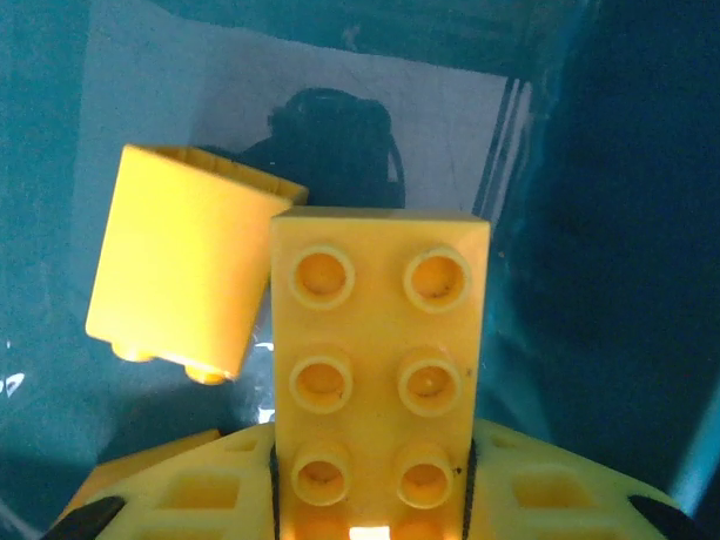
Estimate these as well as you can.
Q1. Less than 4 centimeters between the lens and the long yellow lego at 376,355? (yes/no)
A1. No.

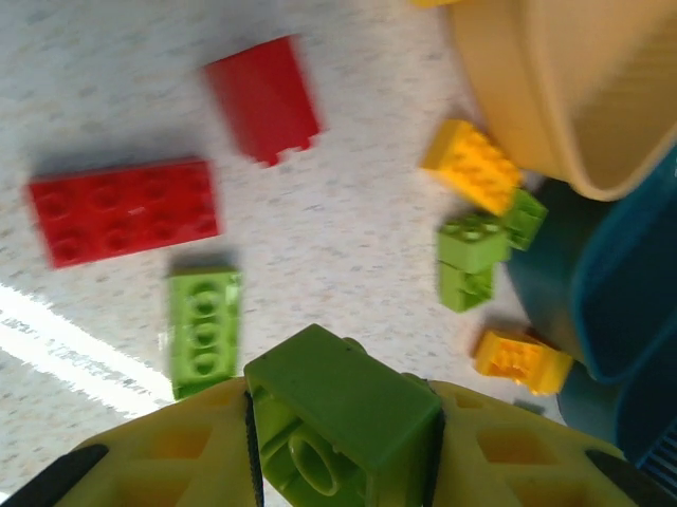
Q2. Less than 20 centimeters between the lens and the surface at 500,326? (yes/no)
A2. No.

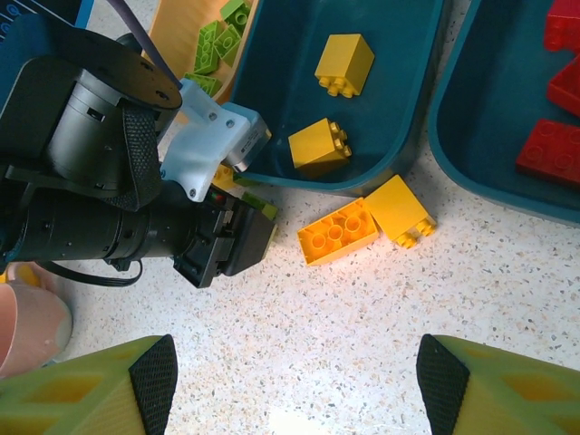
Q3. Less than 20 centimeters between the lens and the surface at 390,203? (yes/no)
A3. No.

